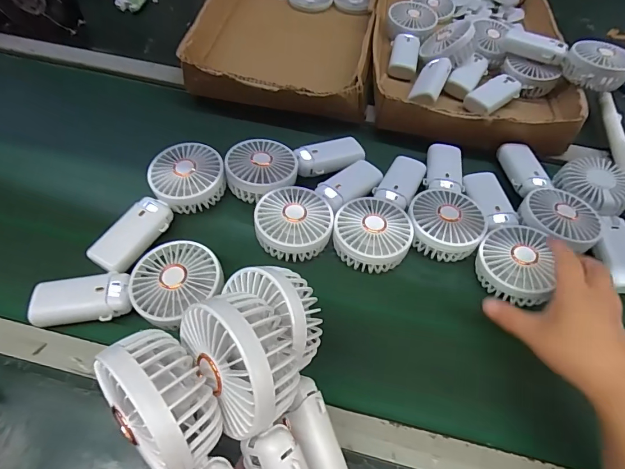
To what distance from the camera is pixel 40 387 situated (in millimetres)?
350

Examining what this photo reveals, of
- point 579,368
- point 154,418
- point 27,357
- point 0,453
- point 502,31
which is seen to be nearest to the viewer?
point 154,418

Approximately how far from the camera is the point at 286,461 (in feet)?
0.782

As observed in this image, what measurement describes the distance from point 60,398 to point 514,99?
2.313ft

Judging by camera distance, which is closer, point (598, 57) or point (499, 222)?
point (499, 222)

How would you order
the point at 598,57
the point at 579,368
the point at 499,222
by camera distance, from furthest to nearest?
1. the point at 598,57
2. the point at 499,222
3. the point at 579,368

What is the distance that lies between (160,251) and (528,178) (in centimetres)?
45.6

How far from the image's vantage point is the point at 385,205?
45.8cm

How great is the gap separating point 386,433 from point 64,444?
10.85 inches

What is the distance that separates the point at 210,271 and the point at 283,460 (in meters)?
0.207

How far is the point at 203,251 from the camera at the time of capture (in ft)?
1.333

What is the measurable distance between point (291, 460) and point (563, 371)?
21.7cm

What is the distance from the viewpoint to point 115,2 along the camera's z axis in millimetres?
718

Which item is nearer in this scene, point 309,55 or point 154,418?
point 154,418

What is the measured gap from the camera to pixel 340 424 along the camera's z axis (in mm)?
358

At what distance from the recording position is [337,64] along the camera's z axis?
0.673m

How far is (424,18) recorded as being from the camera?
0.681 metres

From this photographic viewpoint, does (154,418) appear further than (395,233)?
No

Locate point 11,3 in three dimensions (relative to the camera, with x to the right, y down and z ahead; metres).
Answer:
(-0.502, -0.385, 0.655)

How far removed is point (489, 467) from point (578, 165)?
383 millimetres

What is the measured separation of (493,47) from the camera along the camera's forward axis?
2.107ft

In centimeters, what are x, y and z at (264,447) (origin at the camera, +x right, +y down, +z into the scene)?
(-3.0, 13.1, 24.2)

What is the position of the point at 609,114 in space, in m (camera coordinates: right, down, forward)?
(0.443, -0.179, 0.586)
